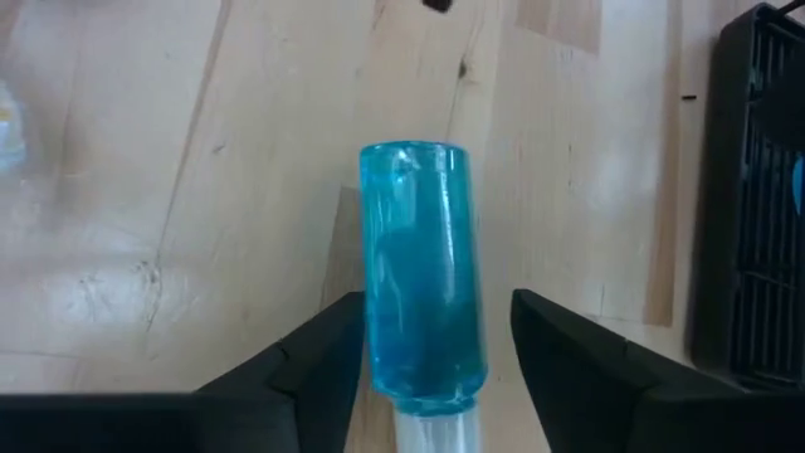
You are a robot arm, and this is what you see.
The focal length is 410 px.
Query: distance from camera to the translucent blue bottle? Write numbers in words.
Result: Nine centimetres
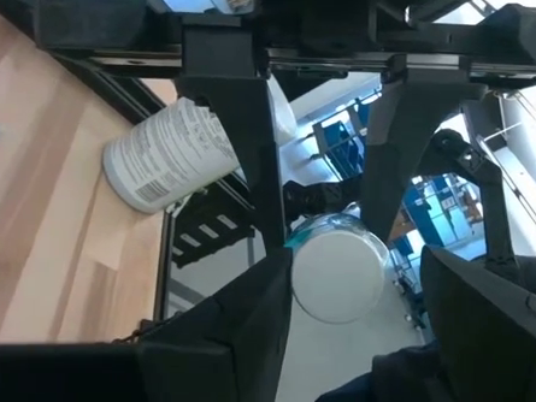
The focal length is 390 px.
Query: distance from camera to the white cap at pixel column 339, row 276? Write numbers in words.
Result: Ten centimetres
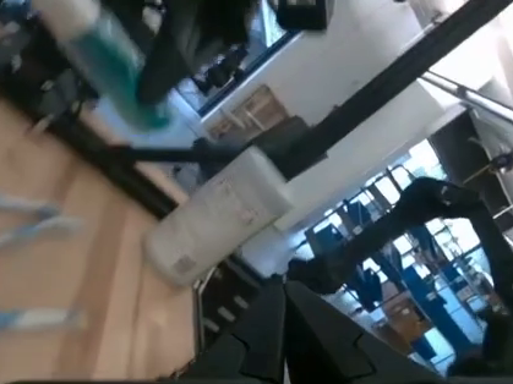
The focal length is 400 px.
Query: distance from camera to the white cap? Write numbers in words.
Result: Sixteen centimetres
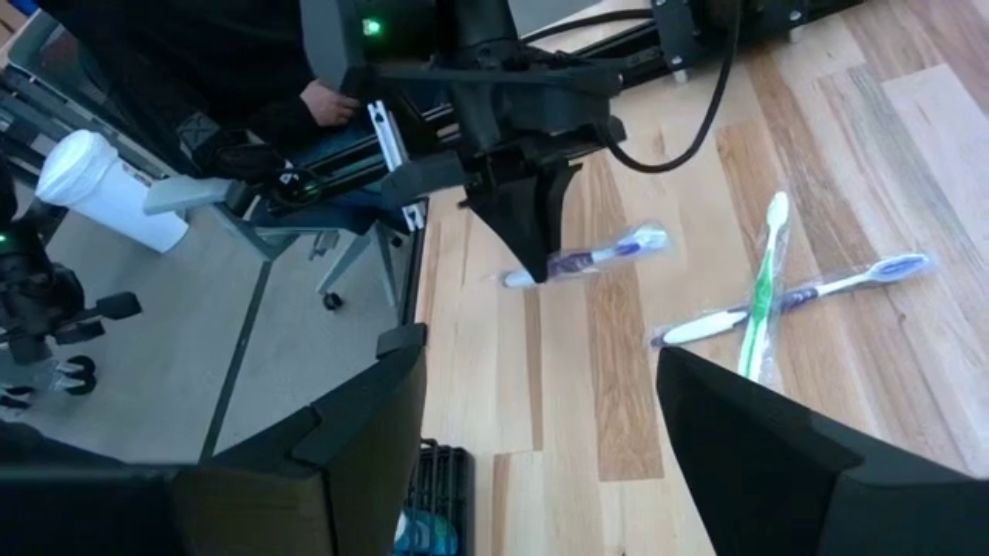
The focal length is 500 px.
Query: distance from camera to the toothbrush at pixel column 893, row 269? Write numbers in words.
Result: Thirty-four centimetres
